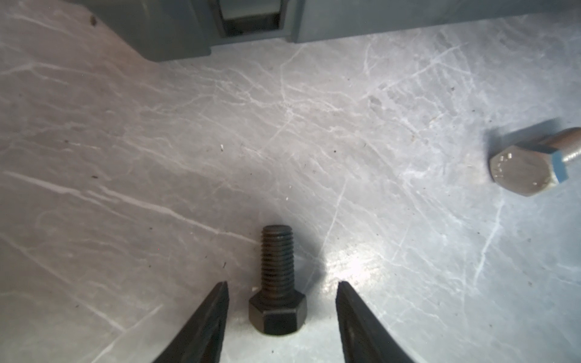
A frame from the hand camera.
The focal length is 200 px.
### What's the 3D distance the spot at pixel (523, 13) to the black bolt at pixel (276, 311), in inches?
7.6 inches

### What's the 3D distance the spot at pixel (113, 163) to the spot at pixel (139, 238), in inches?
1.4 inches

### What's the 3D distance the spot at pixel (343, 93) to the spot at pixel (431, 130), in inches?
2.1 inches

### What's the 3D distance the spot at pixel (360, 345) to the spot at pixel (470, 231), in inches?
3.7 inches

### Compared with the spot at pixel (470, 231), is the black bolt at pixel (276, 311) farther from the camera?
no

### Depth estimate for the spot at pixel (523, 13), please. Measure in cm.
11.1 centimeters

